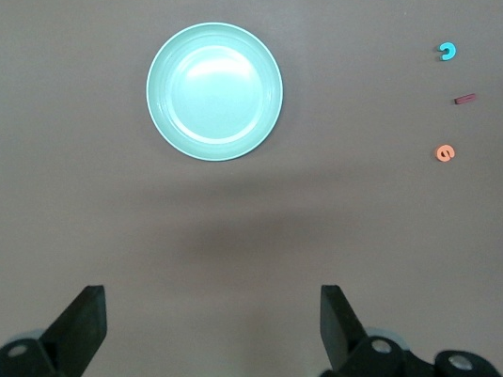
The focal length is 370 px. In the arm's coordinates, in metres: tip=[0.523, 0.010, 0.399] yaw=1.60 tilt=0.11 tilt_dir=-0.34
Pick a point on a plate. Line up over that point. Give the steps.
Plate: pixel (213, 83)
Spot straight below the gripper: (240, 148)
Offset right in the picture ≈ -0.037 m
Offset up in the picture ≈ 0.097 m
Picture right, in the arm's axes = (cos(yaw), sin(yaw)) = (cos(1.60), sin(1.60)) = (-0.029, 1.000)
Picture up, in the arm's axes = (-sin(yaw), cos(yaw)) = (-1.000, -0.029)
Move = offset right * picture right + offset up * picture up = -0.037 * (-0.029, 1.000) + 0.097 * (-1.000, -0.029) = (-0.096, -0.040) m
Goal = tip + move = (0.523, 0.010) + (-0.096, -0.040) = (0.427, -0.030) m
Distance to move = sqrt((-0.096)^2 + (-0.040)^2) = 0.104 m
Already lined up (within 0.02 m)? 0.104 >= 0.02, so no
